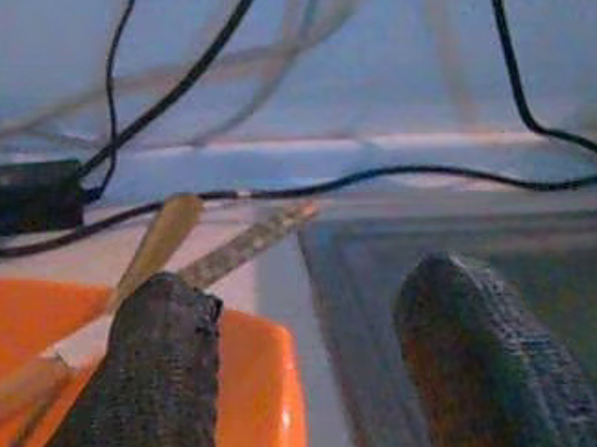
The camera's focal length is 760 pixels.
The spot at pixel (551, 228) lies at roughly 49 cm from the camera.
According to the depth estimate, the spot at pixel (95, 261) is 44 cm from the camera.
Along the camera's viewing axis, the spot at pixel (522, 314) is 8 cm out.
